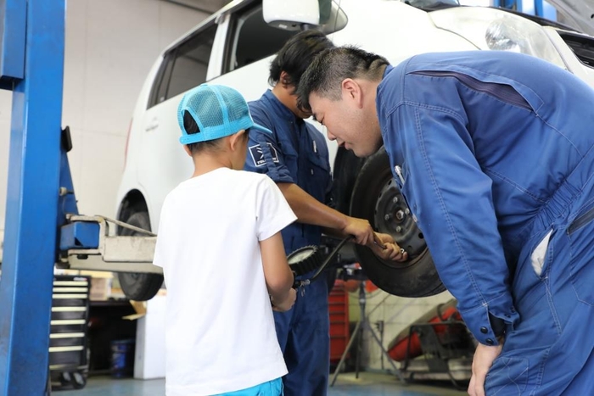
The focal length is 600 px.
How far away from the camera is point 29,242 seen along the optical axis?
1871 mm

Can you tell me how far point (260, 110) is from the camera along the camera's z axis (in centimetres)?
200

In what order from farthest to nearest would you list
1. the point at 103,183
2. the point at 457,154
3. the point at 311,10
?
1. the point at 103,183
2. the point at 311,10
3. the point at 457,154

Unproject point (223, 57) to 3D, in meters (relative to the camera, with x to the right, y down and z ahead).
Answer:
(-0.38, -0.73, 3.11)

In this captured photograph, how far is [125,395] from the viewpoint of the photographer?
14.9 ft

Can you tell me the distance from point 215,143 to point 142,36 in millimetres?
6614

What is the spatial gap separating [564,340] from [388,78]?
574 mm

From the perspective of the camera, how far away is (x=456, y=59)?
1.14 metres

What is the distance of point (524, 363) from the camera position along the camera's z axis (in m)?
1.03

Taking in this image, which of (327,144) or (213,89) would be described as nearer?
(213,89)

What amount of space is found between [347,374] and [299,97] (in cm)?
561

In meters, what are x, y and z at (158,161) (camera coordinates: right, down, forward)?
(-0.80, -0.21, 3.46)

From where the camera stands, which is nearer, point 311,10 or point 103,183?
point 311,10

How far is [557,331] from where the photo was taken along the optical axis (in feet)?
3.35

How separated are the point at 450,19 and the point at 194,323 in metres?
1.41

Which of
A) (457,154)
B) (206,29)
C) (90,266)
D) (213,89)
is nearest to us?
(457,154)

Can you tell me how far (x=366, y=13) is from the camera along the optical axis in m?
2.29

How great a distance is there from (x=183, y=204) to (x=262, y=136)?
64 centimetres

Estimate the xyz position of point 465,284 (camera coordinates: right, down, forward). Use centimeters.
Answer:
(29, 15, 104)

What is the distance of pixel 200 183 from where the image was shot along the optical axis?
1323 mm

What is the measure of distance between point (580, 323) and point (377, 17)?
153 cm

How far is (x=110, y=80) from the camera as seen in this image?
7.19 meters
